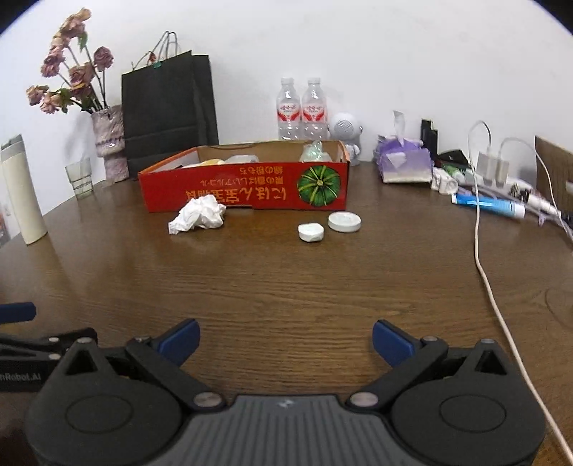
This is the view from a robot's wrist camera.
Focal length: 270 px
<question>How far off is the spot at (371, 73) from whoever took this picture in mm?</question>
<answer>526 millimeters from the camera.</answer>
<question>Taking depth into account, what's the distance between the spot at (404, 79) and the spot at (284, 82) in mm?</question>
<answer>About 306 millimeters, straight-line.</answer>
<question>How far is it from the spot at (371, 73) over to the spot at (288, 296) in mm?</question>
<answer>I'd say 621 millimeters.</answer>
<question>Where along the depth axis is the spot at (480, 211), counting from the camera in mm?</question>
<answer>361 millimeters.</answer>
